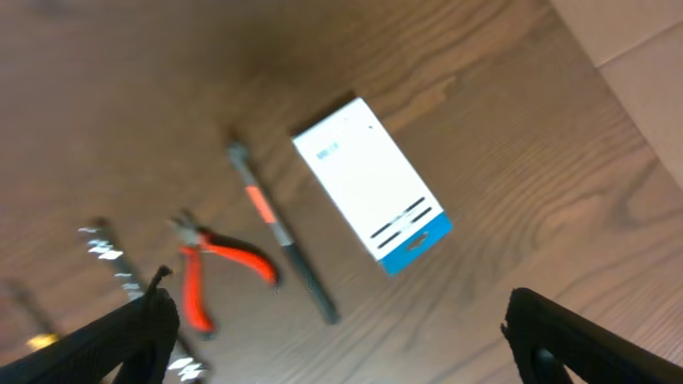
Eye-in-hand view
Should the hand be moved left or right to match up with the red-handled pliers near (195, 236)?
left

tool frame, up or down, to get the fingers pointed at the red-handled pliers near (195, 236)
down

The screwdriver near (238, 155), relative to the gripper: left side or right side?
left

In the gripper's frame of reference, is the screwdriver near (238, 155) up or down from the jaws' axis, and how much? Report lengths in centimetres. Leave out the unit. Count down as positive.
3.2

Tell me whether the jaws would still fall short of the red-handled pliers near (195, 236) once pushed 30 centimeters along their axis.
No.

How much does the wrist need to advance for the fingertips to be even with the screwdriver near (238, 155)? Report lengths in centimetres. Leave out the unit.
23.2

